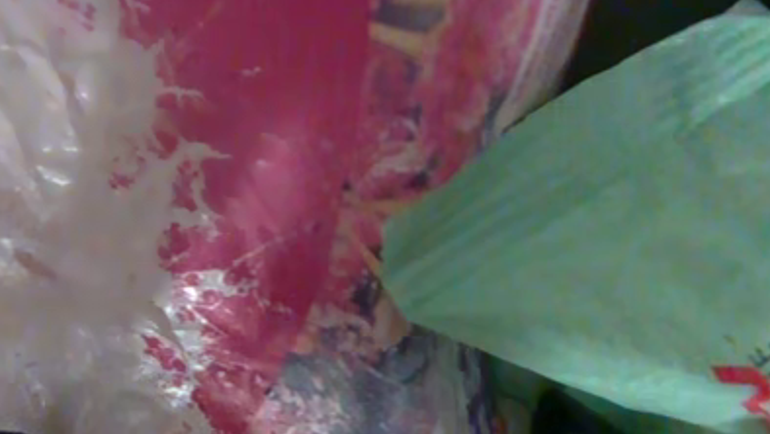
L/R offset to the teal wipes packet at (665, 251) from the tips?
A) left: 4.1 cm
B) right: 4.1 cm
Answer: B
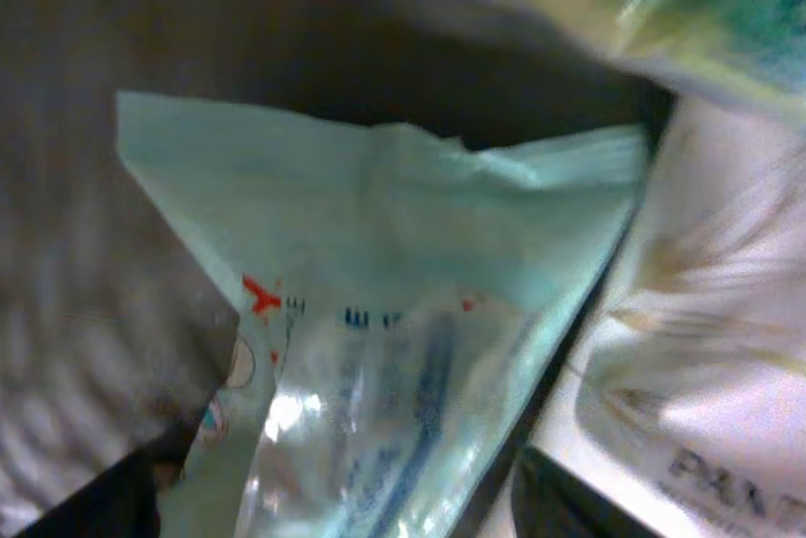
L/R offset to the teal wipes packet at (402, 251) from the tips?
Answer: Right: 1.2 cm.
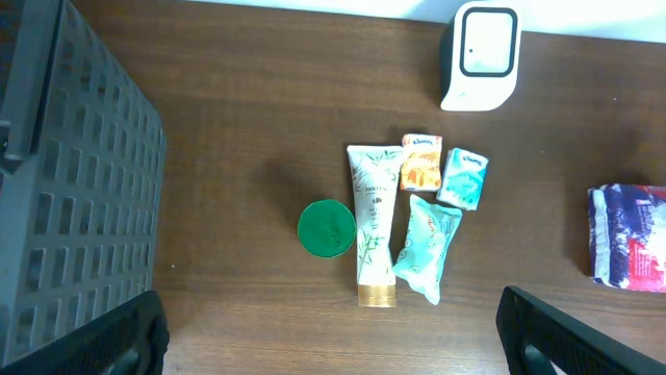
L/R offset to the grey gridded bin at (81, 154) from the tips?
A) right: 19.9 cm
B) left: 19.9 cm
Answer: B
